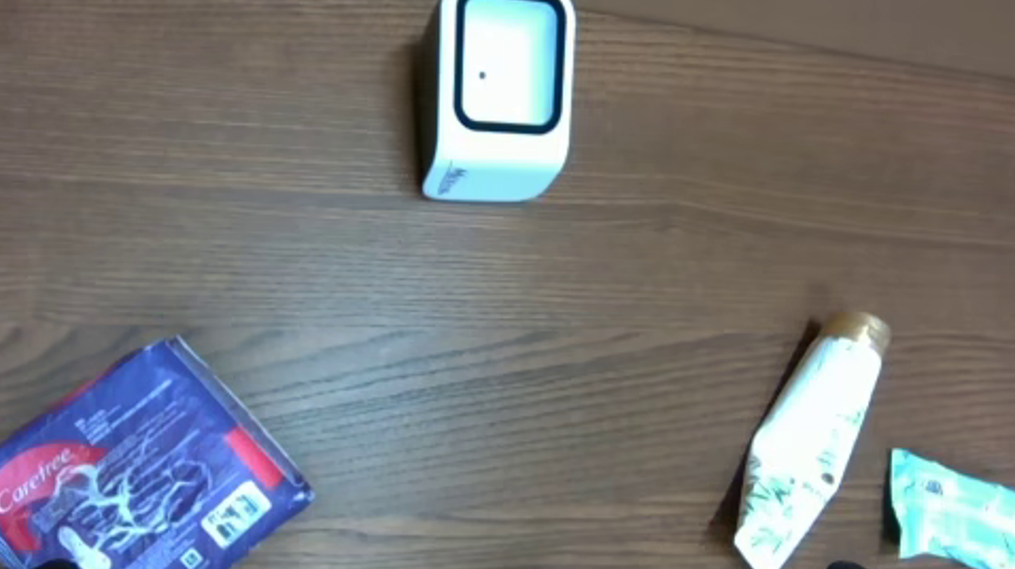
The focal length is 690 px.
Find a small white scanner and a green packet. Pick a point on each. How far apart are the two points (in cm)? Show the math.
Small white scanner: at (493, 88), depth ≈ 42.2 cm
Green packet: at (967, 521), depth ≈ 54.7 cm
Difference across the image ≈ 49.0 cm
Depth difference = 54.7 - 42.2 = 12.5 cm
Total distance = √(difference across the image² + depth difference²) = √(49.0² + 12.5²) = 50.6 cm
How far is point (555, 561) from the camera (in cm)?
46.8
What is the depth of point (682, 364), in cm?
52.0
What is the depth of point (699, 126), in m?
0.556
